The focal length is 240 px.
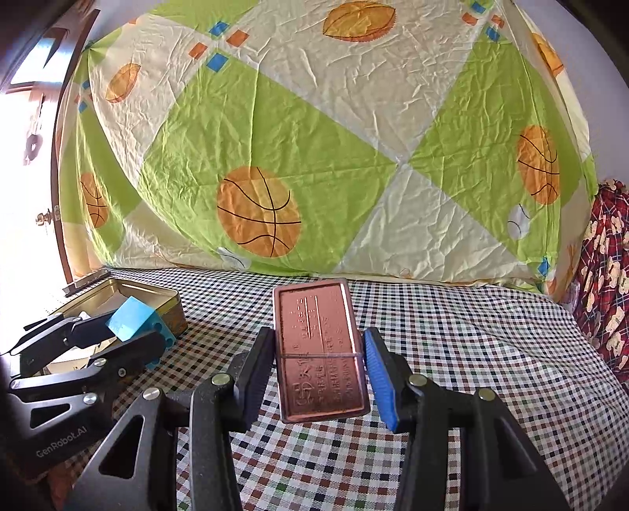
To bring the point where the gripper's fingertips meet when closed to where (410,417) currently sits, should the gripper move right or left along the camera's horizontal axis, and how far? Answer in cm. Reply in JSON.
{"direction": "right", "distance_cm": 2.8}

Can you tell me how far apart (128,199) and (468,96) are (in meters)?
0.739

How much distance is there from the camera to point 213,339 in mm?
274

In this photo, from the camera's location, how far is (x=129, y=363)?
0.092m

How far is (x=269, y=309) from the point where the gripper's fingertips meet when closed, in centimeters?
22.9

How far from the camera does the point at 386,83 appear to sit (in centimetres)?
28.9

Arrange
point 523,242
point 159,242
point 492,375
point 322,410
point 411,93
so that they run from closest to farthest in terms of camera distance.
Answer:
point 322,410 → point 492,375 → point 411,93 → point 523,242 → point 159,242

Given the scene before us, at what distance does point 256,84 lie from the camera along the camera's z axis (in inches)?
12.17

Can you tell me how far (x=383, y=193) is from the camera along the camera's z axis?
355mm

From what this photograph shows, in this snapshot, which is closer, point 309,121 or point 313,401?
point 313,401

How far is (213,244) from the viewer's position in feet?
1.421

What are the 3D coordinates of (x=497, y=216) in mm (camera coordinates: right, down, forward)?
(320, -96, 332)

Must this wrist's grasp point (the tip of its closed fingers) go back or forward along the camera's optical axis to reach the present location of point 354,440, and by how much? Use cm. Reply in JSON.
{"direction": "forward", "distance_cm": 2.3}

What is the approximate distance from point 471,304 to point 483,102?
35.5 cm

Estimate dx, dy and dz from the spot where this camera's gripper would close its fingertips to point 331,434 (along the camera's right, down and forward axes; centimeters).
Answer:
(1.0, 9.3, 3.0)

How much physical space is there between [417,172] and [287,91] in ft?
0.813

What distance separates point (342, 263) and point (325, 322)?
11.55 inches

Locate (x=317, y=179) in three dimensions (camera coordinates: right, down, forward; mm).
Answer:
(1, -144, 360)

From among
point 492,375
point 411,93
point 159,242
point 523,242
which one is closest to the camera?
point 492,375

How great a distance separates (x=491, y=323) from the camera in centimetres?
27.9

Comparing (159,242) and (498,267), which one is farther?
(159,242)

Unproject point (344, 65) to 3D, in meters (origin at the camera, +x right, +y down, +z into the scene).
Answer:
(0.045, -0.334, 0.286)

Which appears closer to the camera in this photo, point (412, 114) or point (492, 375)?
point (492, 375)

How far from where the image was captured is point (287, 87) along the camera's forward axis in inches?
12.15

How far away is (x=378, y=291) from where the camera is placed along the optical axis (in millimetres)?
392

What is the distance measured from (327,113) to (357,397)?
1.234ft

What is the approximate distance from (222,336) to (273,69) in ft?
1.396
